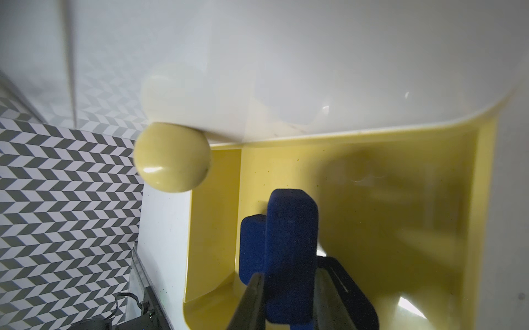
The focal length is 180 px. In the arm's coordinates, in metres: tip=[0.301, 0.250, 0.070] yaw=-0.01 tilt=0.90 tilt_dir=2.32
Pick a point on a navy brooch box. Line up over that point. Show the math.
Navy brooch box: at (292, 250)
Where the gripper would land: (327, 255)
Offset right in the image ≈ 0.017 m, after correcting for the viewing angle (in raw pixels, the point is left of the landing spot)
Offset up in the image ≈ 0.017 m
Image right, in the arm's axes = (cos(yaw), sin(yaw)) = (cos(-0.01), sin(-0.01)) = (1.000, -0.010)
Image up, in the arm's axes = (-sin(yaw), cos(yaw)) = (0.010, 1.000)
Move = offset right × image right + offset up × image up = 0.017 × (1.000, -0.010) + 0.017 × (0.010, 1.000) = (0.017, 0.017) m
New position = tip + move = (0.301, 0.250) + (0.017, 0.017) = (0.318, 0.267) m
Length of the move = √(0.017² + 0.017²) = 0.024 m
Lined up already (within 0.02 m)? 0.024 ≥ 0.02, so no
